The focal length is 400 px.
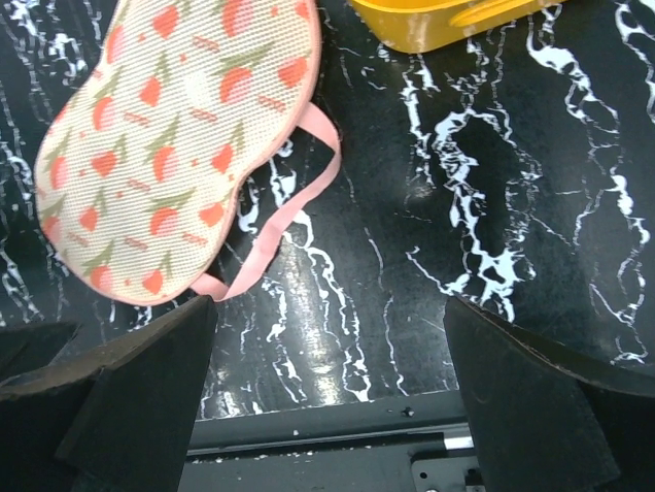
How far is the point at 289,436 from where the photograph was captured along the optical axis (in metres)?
0.385

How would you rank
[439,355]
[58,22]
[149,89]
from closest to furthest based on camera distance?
1. [149,89]
2. [439,355]
3. [58,22]

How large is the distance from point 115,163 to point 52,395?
30.8 cm

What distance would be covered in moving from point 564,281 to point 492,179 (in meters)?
0.093

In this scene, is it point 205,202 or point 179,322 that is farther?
point 205,202

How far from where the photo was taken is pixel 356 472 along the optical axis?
364 mm

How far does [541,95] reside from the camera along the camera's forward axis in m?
0.285

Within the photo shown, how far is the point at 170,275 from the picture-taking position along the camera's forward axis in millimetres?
337

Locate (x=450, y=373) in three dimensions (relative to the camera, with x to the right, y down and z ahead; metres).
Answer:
(0.102, 0.106, 0.331)

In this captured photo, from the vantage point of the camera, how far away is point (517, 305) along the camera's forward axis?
1.016 feet

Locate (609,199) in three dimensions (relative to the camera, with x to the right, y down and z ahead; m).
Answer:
(0.201, -0.033, 0.283)

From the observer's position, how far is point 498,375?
0.100 metres

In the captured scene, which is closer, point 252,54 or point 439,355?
point 252,54

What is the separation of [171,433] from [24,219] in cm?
42.5

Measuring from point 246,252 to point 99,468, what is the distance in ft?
0.951

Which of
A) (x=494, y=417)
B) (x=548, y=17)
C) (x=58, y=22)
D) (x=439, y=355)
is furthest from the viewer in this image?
(x=58, y=22)

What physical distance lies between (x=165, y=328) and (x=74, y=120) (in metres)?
0.307

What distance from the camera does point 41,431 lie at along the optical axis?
61 millimetres

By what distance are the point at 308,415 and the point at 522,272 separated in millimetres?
228

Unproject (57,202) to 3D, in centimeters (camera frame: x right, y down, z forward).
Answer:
(-23.5, -3.8, 35.0)

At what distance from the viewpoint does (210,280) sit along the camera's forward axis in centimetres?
36.4

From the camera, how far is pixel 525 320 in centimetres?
30.9

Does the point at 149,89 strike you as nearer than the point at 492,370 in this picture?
No
